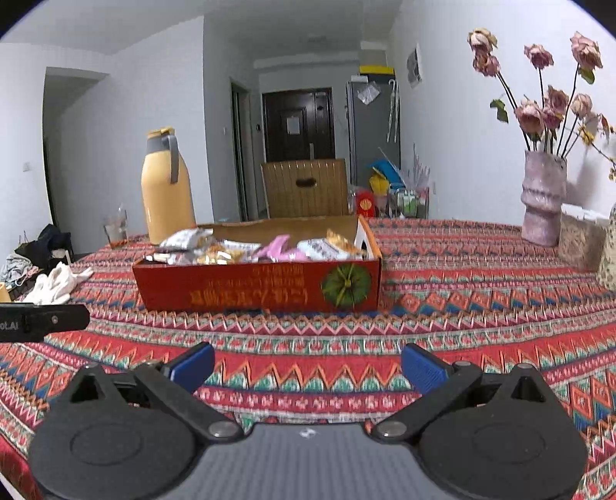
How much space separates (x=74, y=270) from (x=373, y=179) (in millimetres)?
2587

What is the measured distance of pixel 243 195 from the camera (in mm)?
3768

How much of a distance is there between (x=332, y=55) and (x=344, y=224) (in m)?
4.615

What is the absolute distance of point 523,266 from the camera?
440 millimetres

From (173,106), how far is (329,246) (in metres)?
3.049

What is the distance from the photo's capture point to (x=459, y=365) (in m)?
0.088

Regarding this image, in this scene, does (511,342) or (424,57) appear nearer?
(511,342)

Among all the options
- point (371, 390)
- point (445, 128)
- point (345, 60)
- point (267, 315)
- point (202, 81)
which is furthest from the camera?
point (345, 60)

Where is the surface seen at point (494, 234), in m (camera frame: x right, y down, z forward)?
(0.488, -0.114, 0.636)

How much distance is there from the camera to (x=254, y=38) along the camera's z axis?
2.849 meters

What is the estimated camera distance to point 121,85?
2225 millimetres

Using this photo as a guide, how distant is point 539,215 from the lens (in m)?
0.535

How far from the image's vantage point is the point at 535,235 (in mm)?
554

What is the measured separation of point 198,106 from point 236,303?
2.888m

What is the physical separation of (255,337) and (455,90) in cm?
168.0

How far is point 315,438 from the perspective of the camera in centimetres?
5.4

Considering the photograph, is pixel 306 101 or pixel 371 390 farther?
pixel 306 101

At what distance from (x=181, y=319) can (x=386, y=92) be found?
10.507ft

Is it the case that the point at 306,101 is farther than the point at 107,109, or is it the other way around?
the point at 306,101

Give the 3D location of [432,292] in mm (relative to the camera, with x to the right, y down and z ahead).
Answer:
(175, 21, 378)

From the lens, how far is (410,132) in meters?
2.327

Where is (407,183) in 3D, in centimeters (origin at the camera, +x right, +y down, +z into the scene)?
(96.7, -92.7, 258.8)

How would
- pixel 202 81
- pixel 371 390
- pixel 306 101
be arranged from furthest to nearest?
pixel 306 101, pixel 202 81, pixel 371 390
